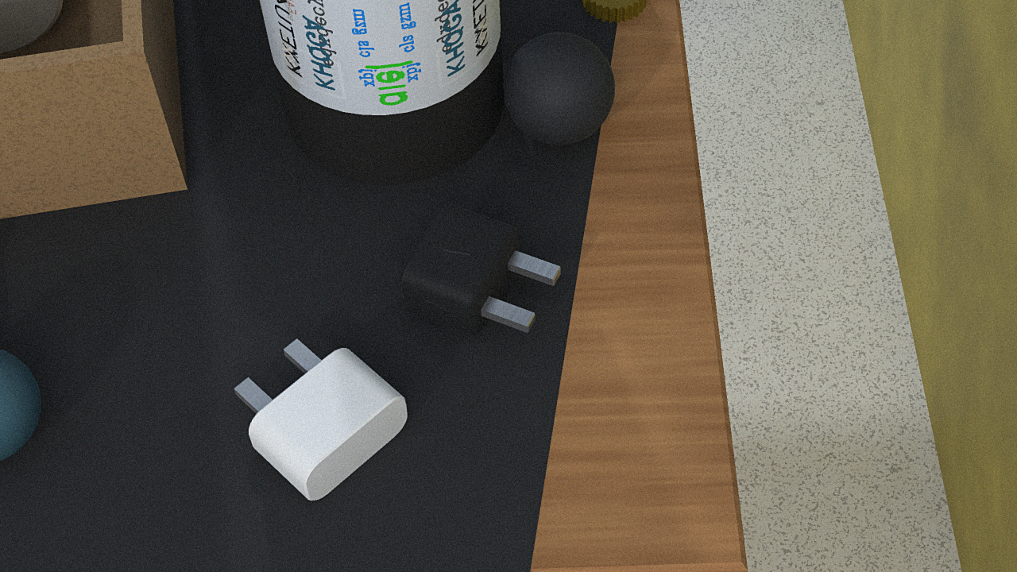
Does the surface at column 964, row 194 lie farther from the camera than the surface at column 148, row 86? Reply YES or NO.

YES

Measure the straight-line distance from the surface at column 632, row 442 to the charger near column 323, row 419. Measure in cm.

around 10.4 cm

Can you tell how far the charger near column 323, row 419 is from the camera, in cm?

around 50.3 cm

Measure how far the ball near column 558, row 88 and the surface at column 422, row 133 are from each other. Measure in cm.

around 5.3 cm

in the picture how much farther away the surface at column 849, row 566 is than the surface at column 632, row 442
Measure in cm.

around 71.2 cm

For this image, determine the depth of the ball near column 558, row 88. Measure in cm.

around 56.5 cm

Camera distance of the surface at column 115, row 232, in cm?

around 58.0 cm

